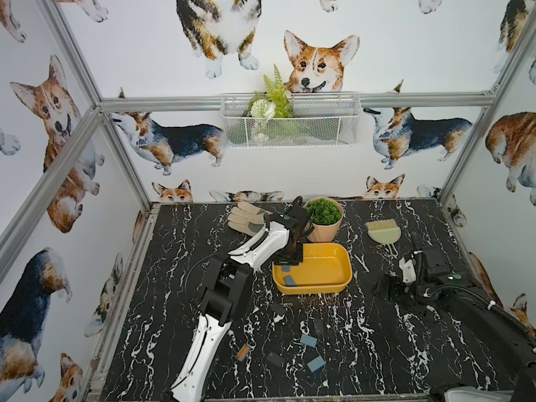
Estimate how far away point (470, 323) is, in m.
0.559
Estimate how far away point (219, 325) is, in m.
0.635
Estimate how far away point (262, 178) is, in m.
1.208
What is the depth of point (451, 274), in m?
0.631
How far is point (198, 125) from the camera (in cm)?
101.3
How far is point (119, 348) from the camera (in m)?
0.885
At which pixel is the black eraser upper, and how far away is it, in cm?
(276, 307), 96.0 cm
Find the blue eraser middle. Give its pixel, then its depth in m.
(307, 340), 0.891 m
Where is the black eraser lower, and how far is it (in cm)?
(273, 357), 85.6 cm
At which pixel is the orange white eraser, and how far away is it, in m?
(243, 351), 0.865 m
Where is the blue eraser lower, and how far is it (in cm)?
(317, 362), 84.9 cm
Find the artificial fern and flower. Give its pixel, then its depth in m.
(271, 106), 0.833 m
